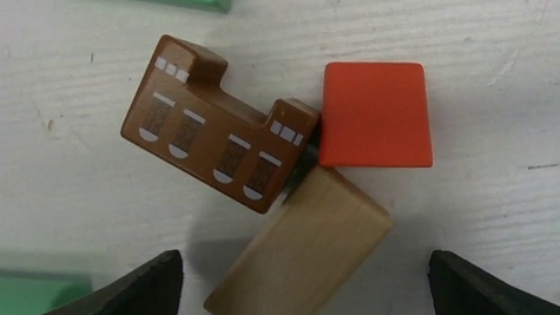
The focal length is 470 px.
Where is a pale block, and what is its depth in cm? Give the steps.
Position in the image: (316, 238)
Endpoints: (263, 231), (334, 293)
Size in the image = √((334 - 263)² + (293 - 231)²) = 94 px
Physical size ≈ 2.9 cm
Depth = focal length × physical size / size in the image = 470 × 2.9 / 94 = 14.5 cm
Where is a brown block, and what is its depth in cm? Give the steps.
Position in the image: (219, 126)
Endpoints: (142, 80), (294, 165)
Size in the image = √((294 - 142)² + (165 - 80)²) = 174 px
Physical size ≈ 4.3 cm
Depth = focal length × physical size / size in the image = 470 × 4.3 / 174 = 11.6 cm
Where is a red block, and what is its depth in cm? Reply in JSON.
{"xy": [376, 115], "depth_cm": 12.5}
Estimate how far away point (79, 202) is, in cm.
14.8
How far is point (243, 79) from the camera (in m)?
0.140
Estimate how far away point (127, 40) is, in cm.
13.9
